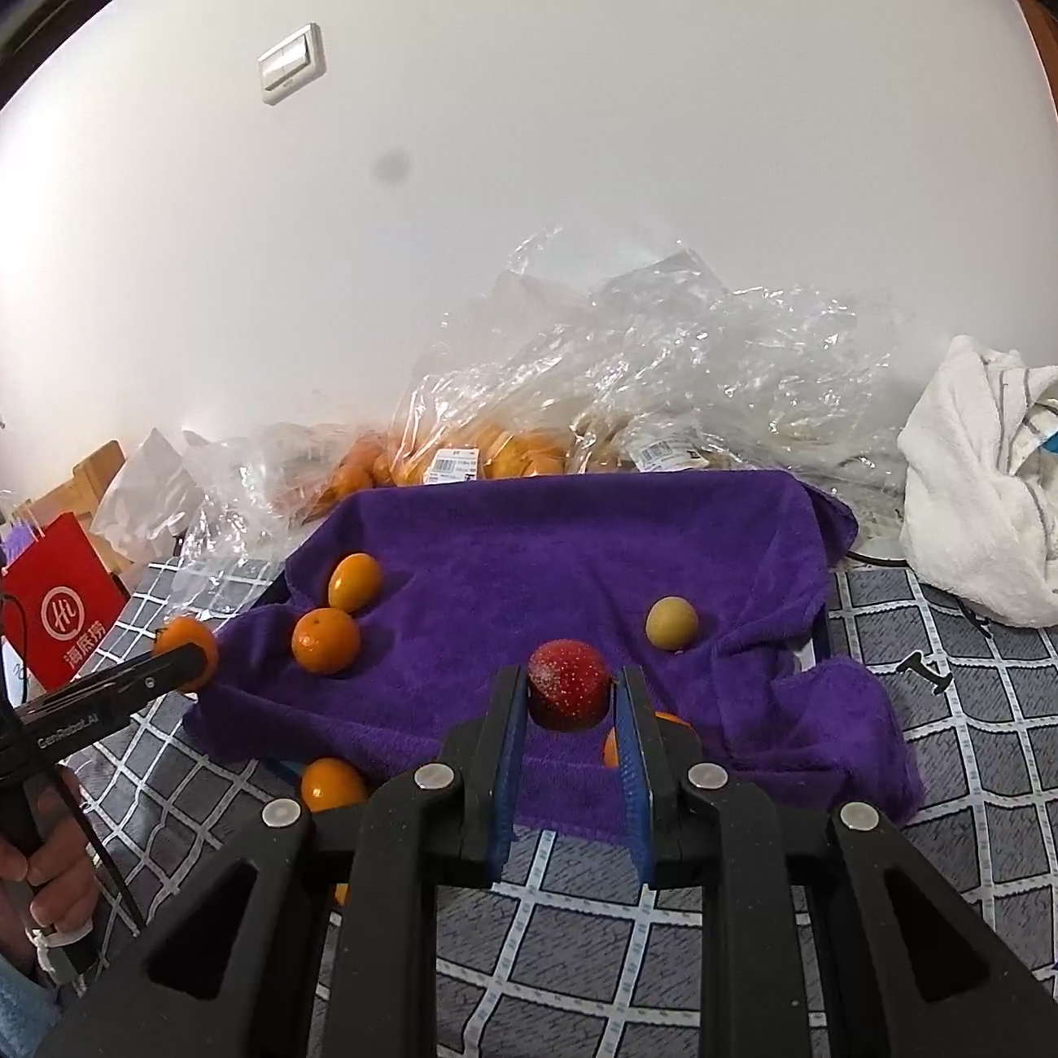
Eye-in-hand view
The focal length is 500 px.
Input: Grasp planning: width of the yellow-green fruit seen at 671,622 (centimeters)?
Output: Roughly 2.4cm
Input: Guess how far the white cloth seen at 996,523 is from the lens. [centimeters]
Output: Roughly 17.8cm
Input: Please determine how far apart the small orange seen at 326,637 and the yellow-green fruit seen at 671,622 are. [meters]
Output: Roughly 0.183m
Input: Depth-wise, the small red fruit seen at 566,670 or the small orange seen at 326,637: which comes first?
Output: The small red fruit
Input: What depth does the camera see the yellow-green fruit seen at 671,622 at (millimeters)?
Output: Roughly 228mm
